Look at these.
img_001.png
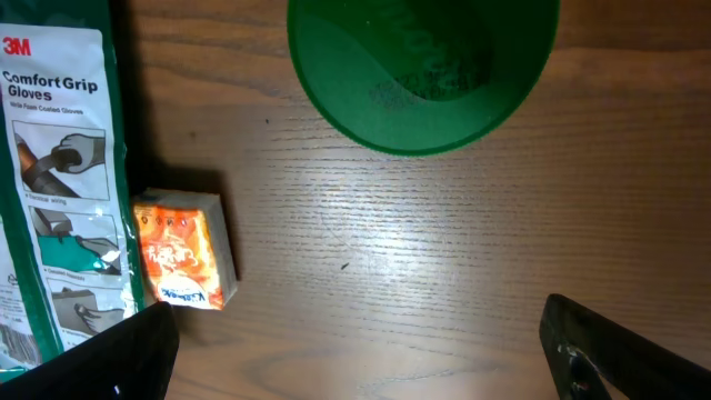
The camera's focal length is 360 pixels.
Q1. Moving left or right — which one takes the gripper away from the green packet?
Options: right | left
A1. right

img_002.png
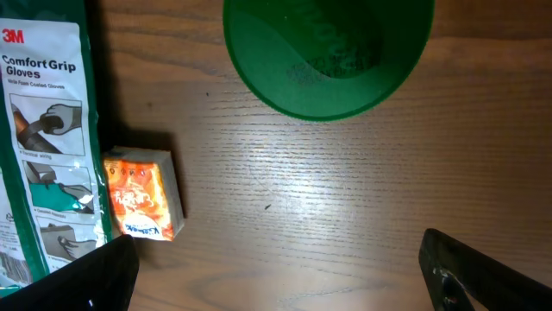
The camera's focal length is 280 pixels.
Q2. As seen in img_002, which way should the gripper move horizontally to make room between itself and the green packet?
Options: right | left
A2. right

